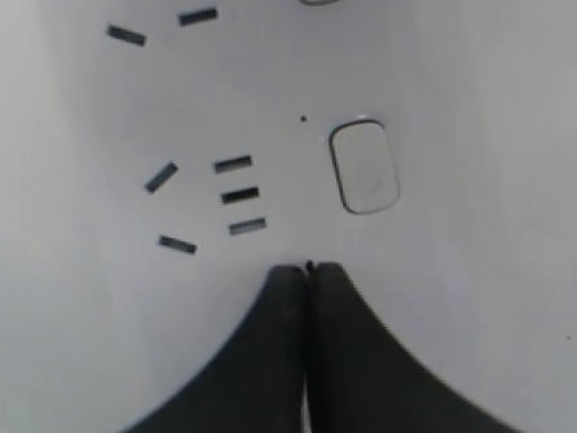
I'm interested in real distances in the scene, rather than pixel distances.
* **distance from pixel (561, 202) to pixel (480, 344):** 0.038 metres
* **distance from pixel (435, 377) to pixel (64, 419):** 0.105 metres
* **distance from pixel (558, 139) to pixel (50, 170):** 0.114 metres
